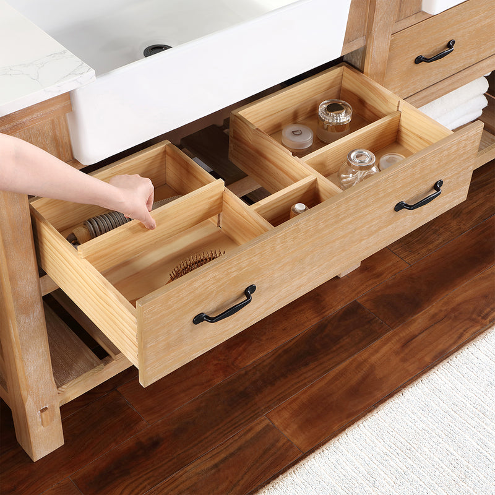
Between the cosmetic jar @ [333, 120] and the stacked white towel @ [459, 104], the one closer to the camera is the cosmetic jar.
Looking at the wooden hairbrush @ [193, 263] and the folded towel @ [455, 98], the camera sits closer to the wooden hairbrush.
